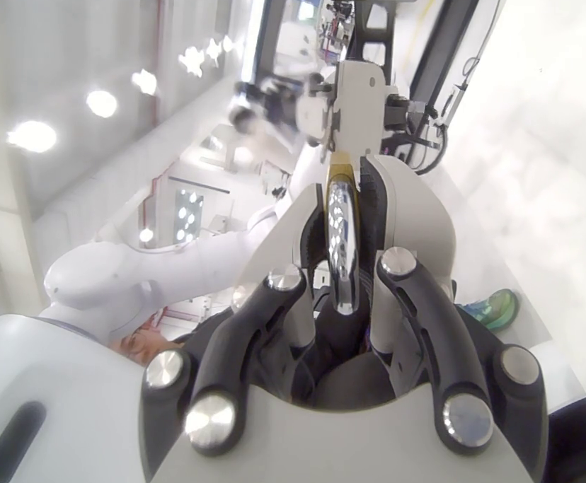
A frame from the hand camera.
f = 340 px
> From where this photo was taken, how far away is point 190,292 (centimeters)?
55.7 centimeters
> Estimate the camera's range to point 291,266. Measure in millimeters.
96 millimeters
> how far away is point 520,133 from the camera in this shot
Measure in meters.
0.332 meters
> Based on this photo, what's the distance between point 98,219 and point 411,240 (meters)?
5.737 meters
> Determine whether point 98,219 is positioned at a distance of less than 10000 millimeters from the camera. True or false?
true
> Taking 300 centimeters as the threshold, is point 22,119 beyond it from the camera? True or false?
true
